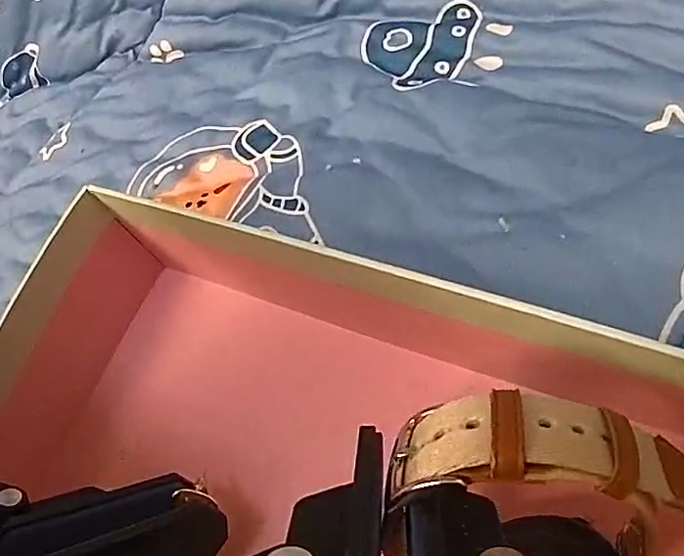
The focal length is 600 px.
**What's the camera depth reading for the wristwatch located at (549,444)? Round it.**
Looking through the camera, the wristwatch located at (549,444) is about 9 centimetres away.

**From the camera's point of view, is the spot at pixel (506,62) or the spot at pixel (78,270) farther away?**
For the spot at pixel (78,270) versus the spot at pixel (506,62), the deeper object is the spot at pixel (506,62).

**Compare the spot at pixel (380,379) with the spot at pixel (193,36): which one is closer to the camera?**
Weighing the spot at pixel (380,379) against the spot at pixel (193,36) for camera distance, the nearer is the spot at pixel (380,379).

